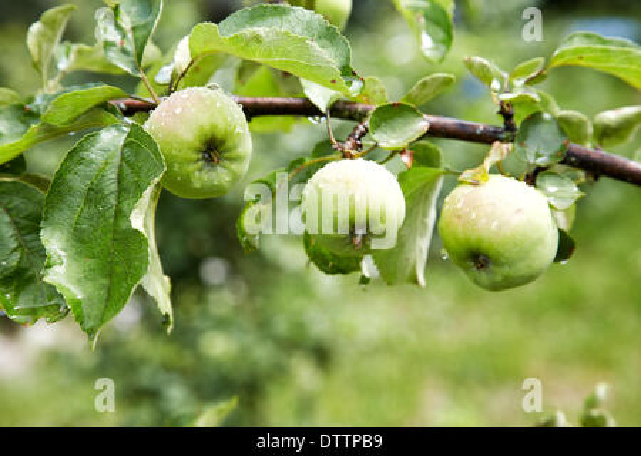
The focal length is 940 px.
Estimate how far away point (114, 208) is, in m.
0.373
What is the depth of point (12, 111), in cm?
43.3
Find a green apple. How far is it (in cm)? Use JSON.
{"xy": [499, 232], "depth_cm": 41.1}
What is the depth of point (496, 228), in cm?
41.1
